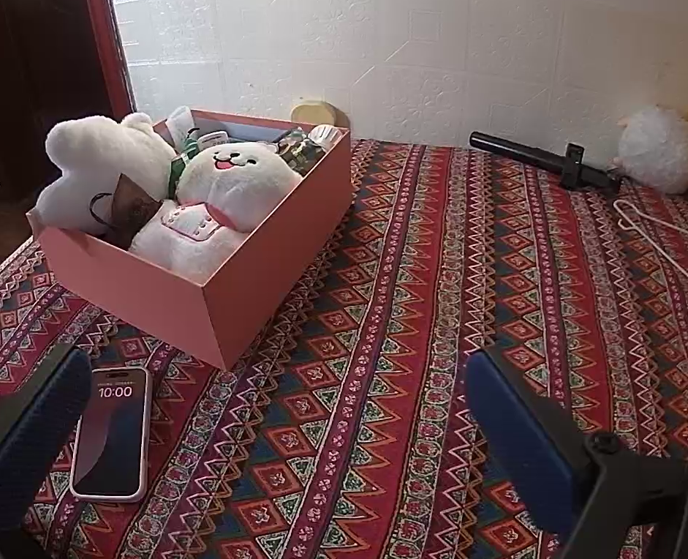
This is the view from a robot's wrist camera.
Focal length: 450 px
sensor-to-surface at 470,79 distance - 0.760m
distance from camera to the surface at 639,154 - 0.685m
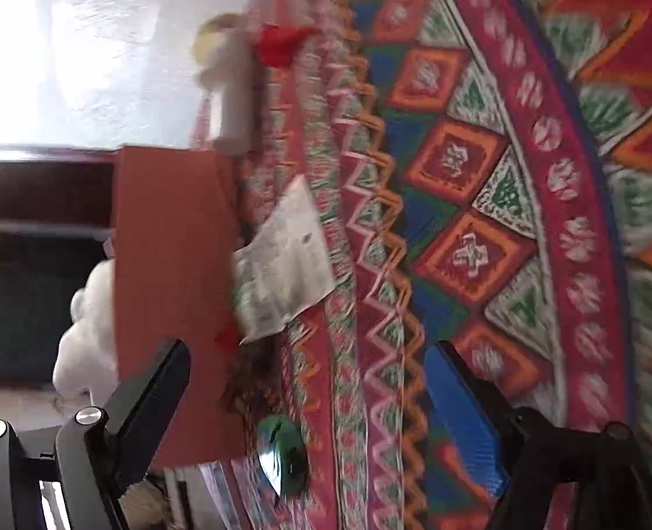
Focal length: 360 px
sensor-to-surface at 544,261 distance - 0.082m
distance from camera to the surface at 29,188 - 1.254m
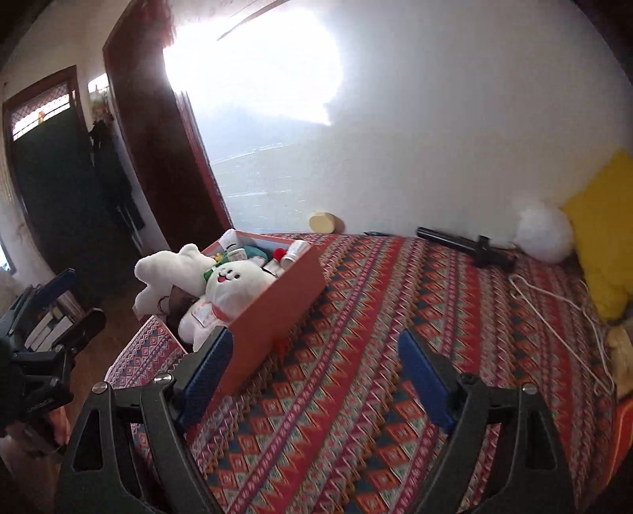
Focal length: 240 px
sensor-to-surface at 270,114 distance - 0.675m
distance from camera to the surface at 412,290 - 0.477m
